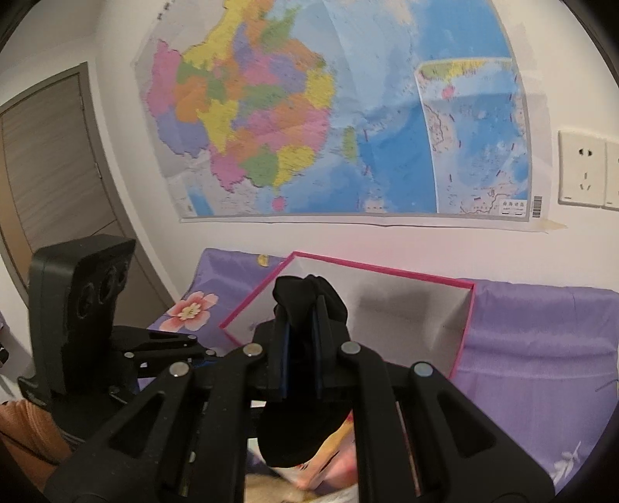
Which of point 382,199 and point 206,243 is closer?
point 382,199

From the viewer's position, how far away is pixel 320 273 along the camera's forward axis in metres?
0.382

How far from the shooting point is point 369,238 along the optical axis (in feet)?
1.186

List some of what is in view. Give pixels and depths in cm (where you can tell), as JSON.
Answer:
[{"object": "purple flowered bedsheet", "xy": [542, 387]}, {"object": "map", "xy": [329, 116], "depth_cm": 29.0}]

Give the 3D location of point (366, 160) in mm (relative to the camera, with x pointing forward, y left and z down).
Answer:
(296, -89, -110)

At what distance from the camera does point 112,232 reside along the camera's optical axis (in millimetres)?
1122

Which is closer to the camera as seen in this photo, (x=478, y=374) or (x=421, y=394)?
(x=421, y=394)

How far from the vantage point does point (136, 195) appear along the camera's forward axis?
41.37 inches

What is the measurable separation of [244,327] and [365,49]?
1.358 feet

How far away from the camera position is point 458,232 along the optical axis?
26.6cm

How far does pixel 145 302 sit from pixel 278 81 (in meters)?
1.533

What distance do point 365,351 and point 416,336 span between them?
10.49 inches

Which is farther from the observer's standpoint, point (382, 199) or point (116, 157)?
point (116, 157)

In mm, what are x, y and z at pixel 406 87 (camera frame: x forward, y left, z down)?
(211, -123, -179)

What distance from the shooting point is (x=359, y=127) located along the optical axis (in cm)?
27.6

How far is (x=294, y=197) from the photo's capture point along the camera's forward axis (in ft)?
1.341

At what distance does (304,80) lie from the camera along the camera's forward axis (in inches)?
10.93

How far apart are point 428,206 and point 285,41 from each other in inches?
12.18
